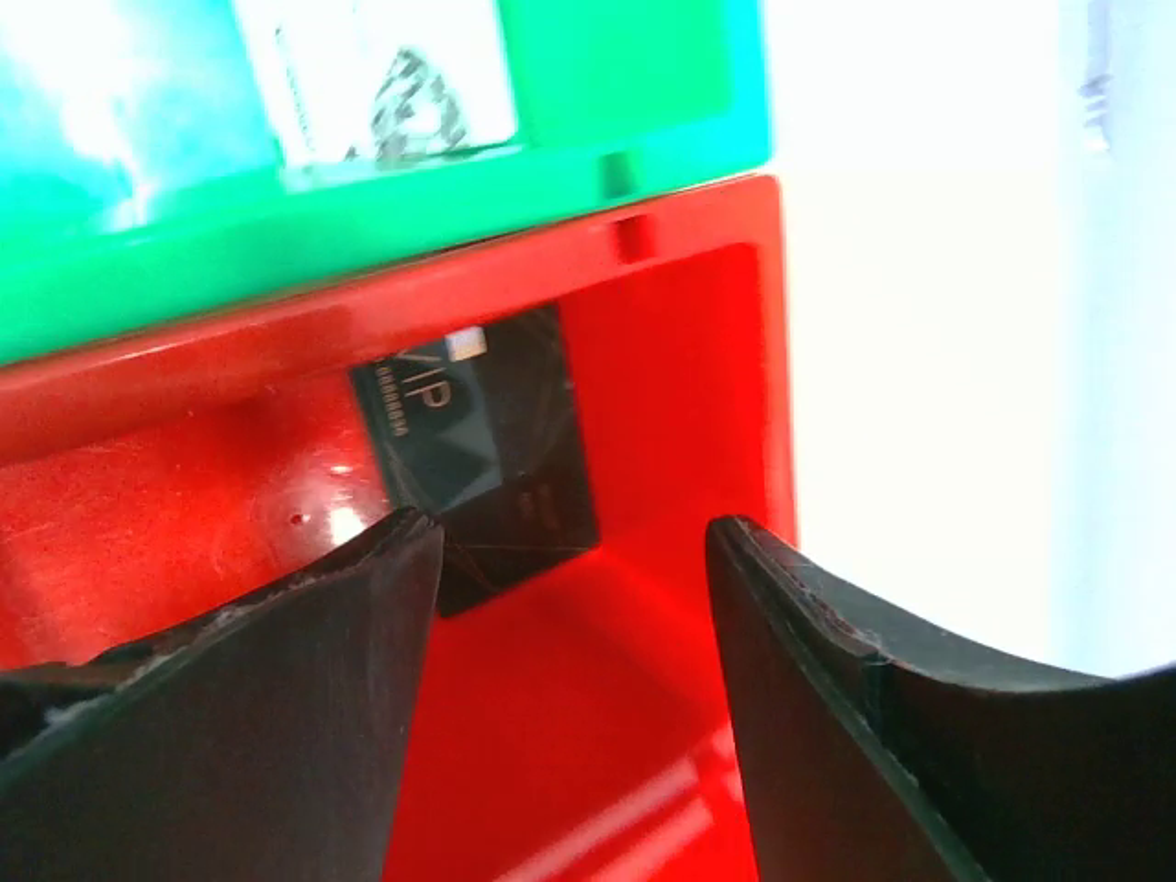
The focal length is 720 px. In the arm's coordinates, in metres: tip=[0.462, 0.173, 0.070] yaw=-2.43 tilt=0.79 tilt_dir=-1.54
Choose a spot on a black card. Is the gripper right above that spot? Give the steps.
Black card: at (487, 462)
Spot straight below the gripper: (470, 460)
Gap right in the picture: about 0.006 m
Gap up in the picture: about -0.001 m
Picture right, in the arm's axes = (cos(yaw), sin(yaw)) = (cos(-2.43), sin(-2.43)) = (-0.757, -0.653)
Picture up, in the arm's axes = (-sin(yaw), cos(yaw)) = (0.653, -0.757)
Move = gap right * picture right + gap up * picture up = 0.006 * (-0.757, -0.653) + (-0.001) * (0.653, -0.757) = (-0.005, -0.003) m
Target = tip + move = (0.462, 0.173) + (-0.005, -0.003) = (0.457, 0.170) m
Length of the move = sqrt((-0.005)^2 + (-0.003)^2) = 0.006 m
Lined up (within 0.02 m)? 0.006 < 0.02, so yes
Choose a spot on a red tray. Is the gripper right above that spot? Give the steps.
Red tray: at (689, 331)
Spot straight below the gripper: (470, 460)
Gap right in the picture: about 0.025 m
Gap up in the picture: about 0.039 m
Picture right, in the arm's axes = (cos(yaw), sin(yaw)) = (cos(-2.43), sin(-2.43)) = (-0.757, -0.653)
Picture up, in the arm's axes = (-sin(yaw), cos(yaw)) = (0.653, -0.757)
Move = gap right * picture right + gap up * picture up = 0.025 * (-0.757, -0.653) + 0.039 * (0.653, -0.757) = (0.007, -0.046) m
Target = tip + move = (0.462, 0.173) + (0.007, -0.046) = (0.469, 0.127) m
Length of the move = sqrt(0.007^2 + (-0.046)^2) = 0.047 m
Lined up (within 0.02 m)? 0.047 >= 0.02, so no
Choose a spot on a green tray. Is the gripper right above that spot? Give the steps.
Green tray: at (609, 111)
Spot straight below the gripper: (470, 460)
Gap right in the picture: about 0.019 m
Gap up in the picture: about 0.082 m
Picture right, in the arm's axes = (cos(yaw), sin(yaw)) = (cos(-2.43), sin(-2.43)) = (-0.757, -0.653)
Picture up, in the arm's axes = (-sin(yaw), cos(yaw)) = (0.653, -0.757)
Move = gap right * picture right + gap up * picture up = 0.019 * (-0.757, -0.653) + 0.082 * (0.653, -0.757) = (0.039, -0.074) m
Target = tip + move = (0.462, 0.173) + (0.039, -0.074) = (0.501, 0.099) m
Length of the move = sqrt(0.039^2 + (-0.074)^2) = 0.084 m
Lined up (within 0.02 m)? 0.084 >= 0.02, so no
